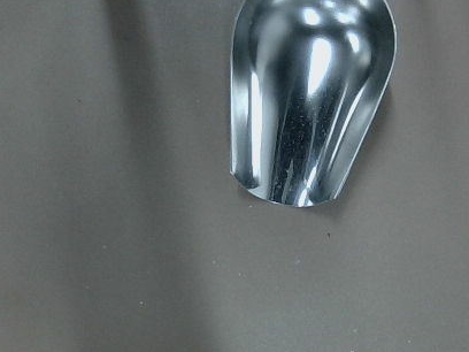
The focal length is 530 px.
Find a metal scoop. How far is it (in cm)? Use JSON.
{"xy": [308, 97], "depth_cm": 32.5}
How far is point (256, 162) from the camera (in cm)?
33.2
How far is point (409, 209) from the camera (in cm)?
35.3
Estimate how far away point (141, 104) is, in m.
0.349
